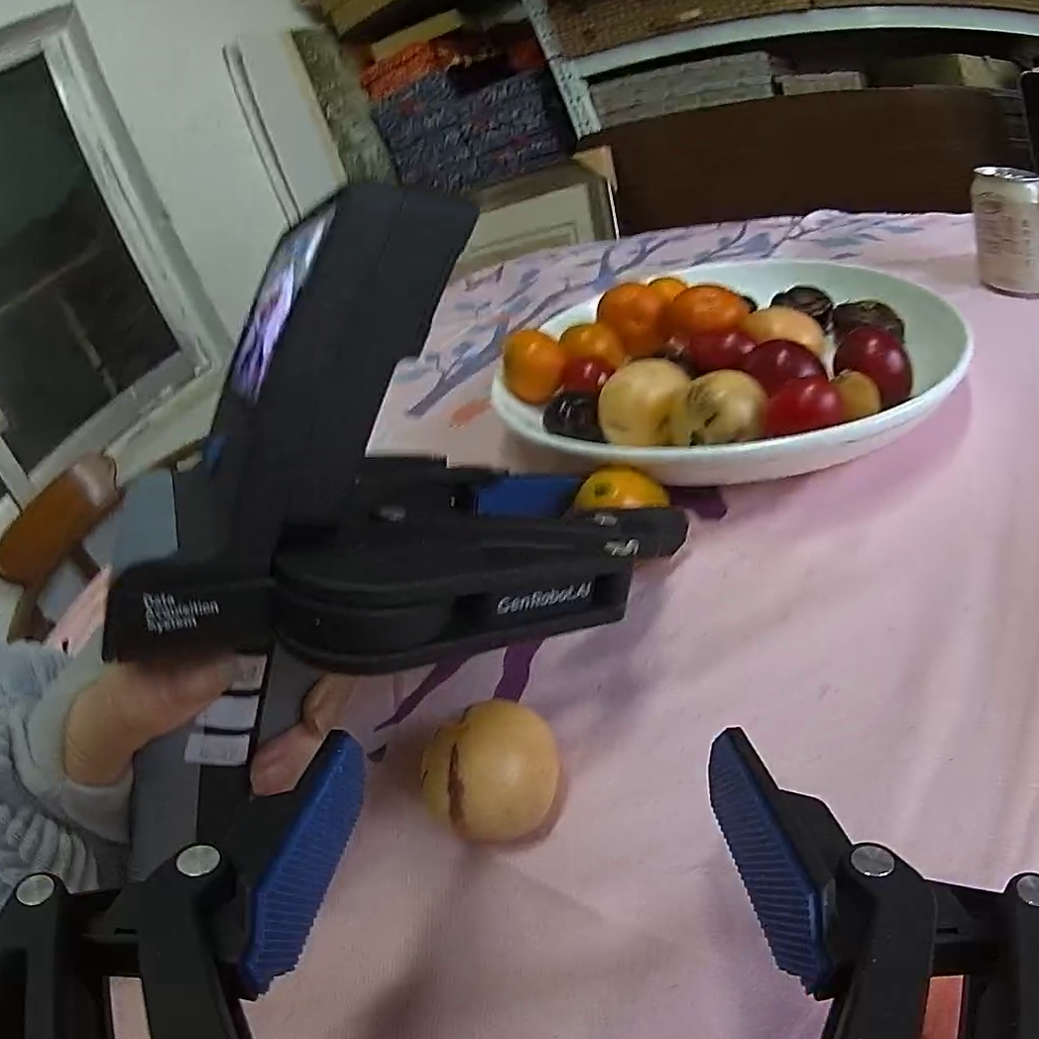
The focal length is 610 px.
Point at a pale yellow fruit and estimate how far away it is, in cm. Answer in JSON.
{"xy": [494, 766], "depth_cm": 14.9}
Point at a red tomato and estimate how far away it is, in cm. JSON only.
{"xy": [582, 373], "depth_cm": 29.5}
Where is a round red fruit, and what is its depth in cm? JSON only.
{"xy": [808, 404], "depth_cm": 19.8}
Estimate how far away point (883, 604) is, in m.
0.174
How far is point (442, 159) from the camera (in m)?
1.311
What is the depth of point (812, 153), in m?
0.839
